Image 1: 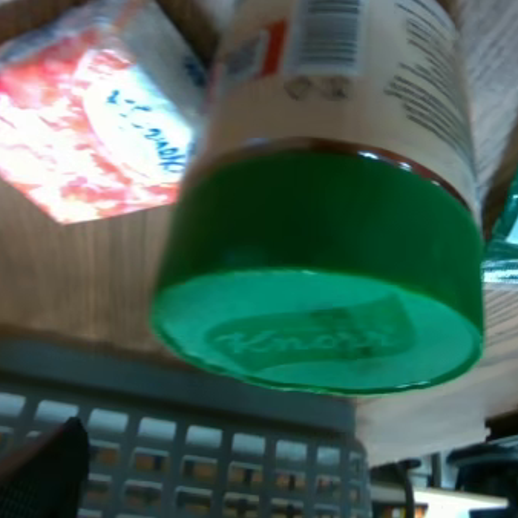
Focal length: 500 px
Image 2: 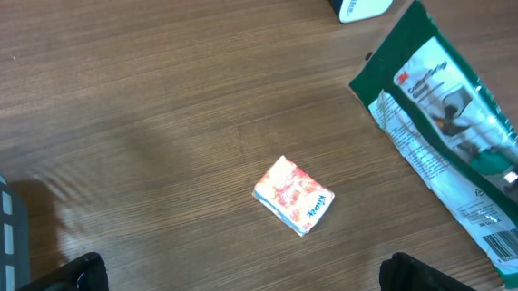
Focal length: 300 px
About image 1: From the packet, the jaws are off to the right as seen in the photo.
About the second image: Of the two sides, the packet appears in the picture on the right.
